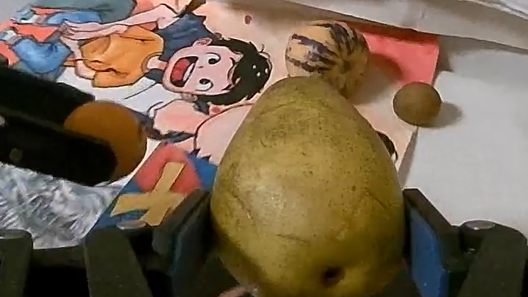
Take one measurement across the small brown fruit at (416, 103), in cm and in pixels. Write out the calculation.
Real size ≈ 3.0 cm
Edge pixels: (394, 96), (439, 111)
Apparent size = sqrt((439 - 394)^2 + (111 - 96)^2) = 47 px
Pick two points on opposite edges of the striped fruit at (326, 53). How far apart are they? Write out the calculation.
Real size ≈ 5.3 cm
Edge pixels: (289, 39), (367, 69)
Apparent size = sqrt((367 - 289)^2 + (69 - 39)^2) = 84 px
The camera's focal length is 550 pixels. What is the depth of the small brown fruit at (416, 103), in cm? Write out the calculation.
Distance from the camera = focal length * real size / apparent size = 550 * 3.0 / 47 = 35.1 cm
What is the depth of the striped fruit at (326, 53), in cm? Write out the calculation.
Distance from the camera = focal length * real size / apparent size = 550 * 5.3 / 84 = 34.7 cm
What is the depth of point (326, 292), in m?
0.117
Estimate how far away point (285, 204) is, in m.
0.117
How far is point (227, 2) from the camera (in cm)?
44.4
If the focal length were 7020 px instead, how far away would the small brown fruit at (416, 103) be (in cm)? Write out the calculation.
Distance from the camera = focal length * real size / apparent size = 7020 * 3.0 / 47 = 448.1 cm
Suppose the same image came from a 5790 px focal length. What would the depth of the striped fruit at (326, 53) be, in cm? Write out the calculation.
Distance from the camera = focal length * real size / apparent size = 5790 * 5.3 / 84 = 365.3 cm
